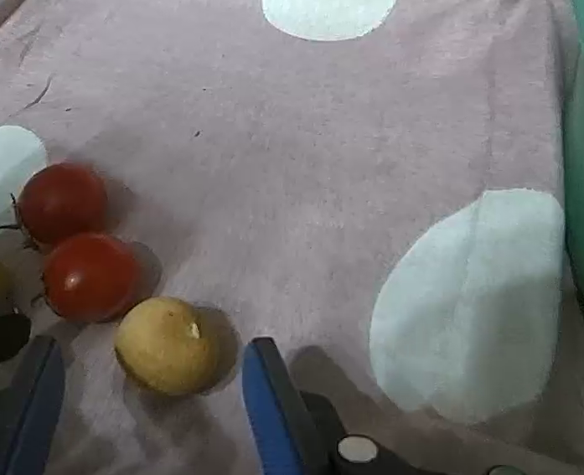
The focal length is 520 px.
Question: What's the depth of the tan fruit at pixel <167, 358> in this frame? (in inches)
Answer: 4.9 in

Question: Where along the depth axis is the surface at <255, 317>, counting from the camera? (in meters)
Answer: 0.153 m

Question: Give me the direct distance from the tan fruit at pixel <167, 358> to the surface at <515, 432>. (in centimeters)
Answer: 8.7 cm

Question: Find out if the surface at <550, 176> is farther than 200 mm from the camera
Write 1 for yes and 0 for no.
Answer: 0

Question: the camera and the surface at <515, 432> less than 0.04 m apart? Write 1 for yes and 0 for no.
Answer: 0

